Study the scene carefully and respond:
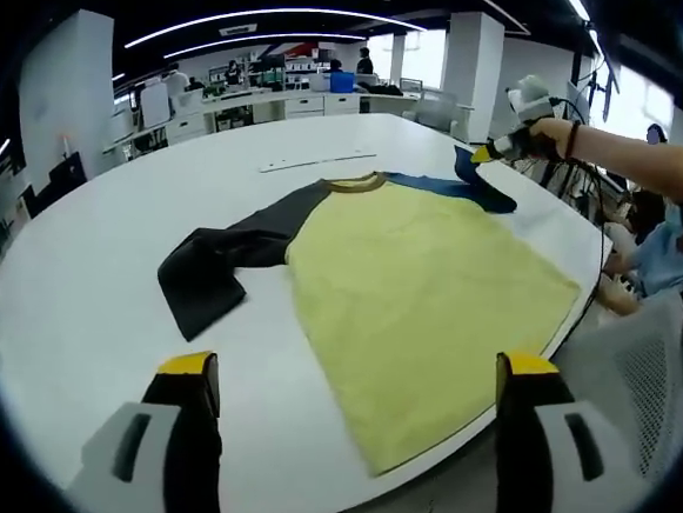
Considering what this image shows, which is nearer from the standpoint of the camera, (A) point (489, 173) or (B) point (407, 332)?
(B) point (407, 332)

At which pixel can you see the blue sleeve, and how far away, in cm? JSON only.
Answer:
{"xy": [461, 187], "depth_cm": 45.6}

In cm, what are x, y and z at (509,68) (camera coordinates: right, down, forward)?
(314.5, -358.6, 285.8)

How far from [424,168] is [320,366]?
0.52 metres

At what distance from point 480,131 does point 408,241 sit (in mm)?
4757

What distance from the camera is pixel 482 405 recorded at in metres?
0.17

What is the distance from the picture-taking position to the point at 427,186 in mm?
465

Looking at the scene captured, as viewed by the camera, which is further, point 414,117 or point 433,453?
point 414,117

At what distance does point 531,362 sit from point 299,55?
6.58 meters

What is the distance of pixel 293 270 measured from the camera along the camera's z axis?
290 millimetres

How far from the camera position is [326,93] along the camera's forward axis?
2.21 m

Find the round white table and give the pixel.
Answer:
(85, 270)

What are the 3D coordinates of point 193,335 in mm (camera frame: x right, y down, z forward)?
(-155, 82, 216)

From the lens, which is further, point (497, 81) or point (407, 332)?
point (497, 81)

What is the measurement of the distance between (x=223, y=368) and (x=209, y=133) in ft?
8.14

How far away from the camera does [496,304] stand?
248 mm

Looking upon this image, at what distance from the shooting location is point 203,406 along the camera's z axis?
67mm

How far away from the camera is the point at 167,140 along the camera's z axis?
5.424 feet

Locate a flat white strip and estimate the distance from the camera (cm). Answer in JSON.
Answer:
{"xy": [320, 160], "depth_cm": 56.4}

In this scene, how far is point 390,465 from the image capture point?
0.14 m

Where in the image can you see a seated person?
(661,258)
